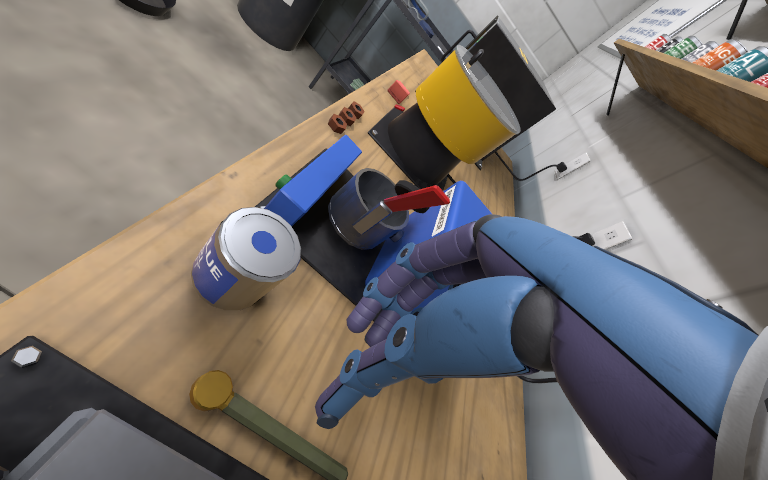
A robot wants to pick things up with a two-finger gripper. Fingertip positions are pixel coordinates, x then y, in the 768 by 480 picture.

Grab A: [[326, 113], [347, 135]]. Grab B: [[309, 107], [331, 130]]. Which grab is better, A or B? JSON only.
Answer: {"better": "A", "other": "finger_hits_object"}

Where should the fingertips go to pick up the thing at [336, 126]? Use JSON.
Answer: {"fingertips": [[324, 115], [346, 136]]}

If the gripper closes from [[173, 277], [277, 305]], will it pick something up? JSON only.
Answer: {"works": false, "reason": "slips"}

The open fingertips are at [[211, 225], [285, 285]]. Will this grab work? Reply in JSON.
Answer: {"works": true}

